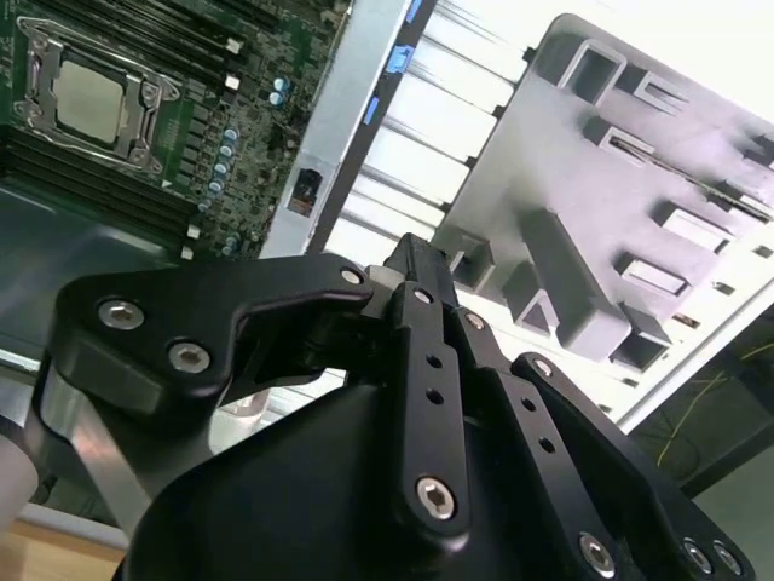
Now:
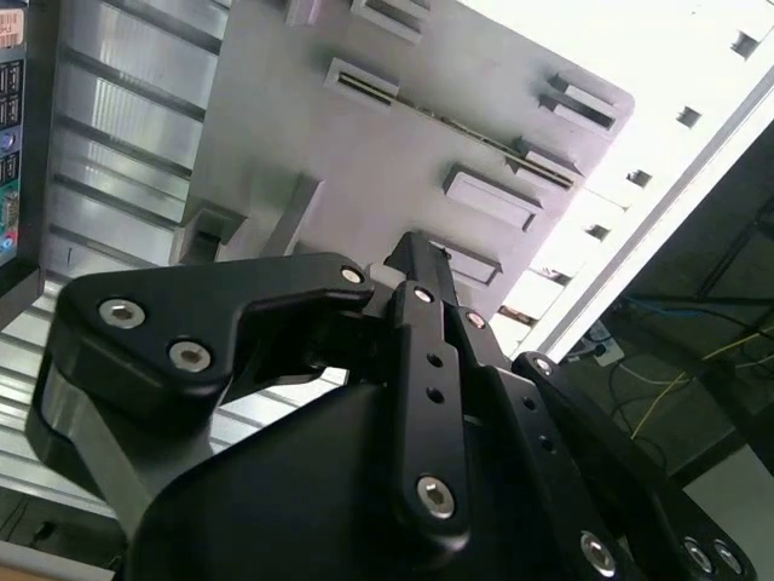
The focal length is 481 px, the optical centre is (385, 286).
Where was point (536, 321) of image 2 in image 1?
[698, 324]
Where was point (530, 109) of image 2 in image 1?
[736, 161]
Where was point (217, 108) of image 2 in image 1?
[487, 157]
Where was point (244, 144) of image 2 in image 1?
[502, 185]
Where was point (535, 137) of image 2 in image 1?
[736, 181]
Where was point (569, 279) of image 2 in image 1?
[732, 289]
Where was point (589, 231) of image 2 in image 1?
[754, 251]
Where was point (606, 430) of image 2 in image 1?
on the gripper
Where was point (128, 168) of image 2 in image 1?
[396, 202]
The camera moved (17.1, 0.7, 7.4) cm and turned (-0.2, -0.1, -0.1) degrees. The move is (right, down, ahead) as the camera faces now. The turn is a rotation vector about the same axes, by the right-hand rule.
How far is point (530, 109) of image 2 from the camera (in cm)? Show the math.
In image 1: (736, 161)
Lens distortion: small
Corrected for the turn = (736, 161) rotated by (0.2, 0.1, 0.1) degrees = (738, 160)
Parallax in x = 738 - 530 = 208 px
Pixels from centre = 738 - 385 = 353 px
Depth = (focal length * move right - pixels from centre * move ahead) / parallax = (481 * 17.1 - 353 * 7.4) / 208 = (8225.1 - 2612.2) / 208 = 5612.9 / 208 = 27.0 cm
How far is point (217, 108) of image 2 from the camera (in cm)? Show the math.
In image 1: (487, 157)
Lens distortion: small
Corrected for the turn = (487, 157) rotated by (0.2, 0.1, 0.1) degrees = (488, 155)
Parallax in x = 488 - 217 = 271 px
Pixels from centre = 488 - 385 = 103 px
Depth = (focal length * move right - pixels from centre * move ahead) / parallax = (481 * 17.1 - 103 * 7.4) / 271 = (8225.1 - 762.2) / 271 = 7462.9 / 271 = 27.5 cm
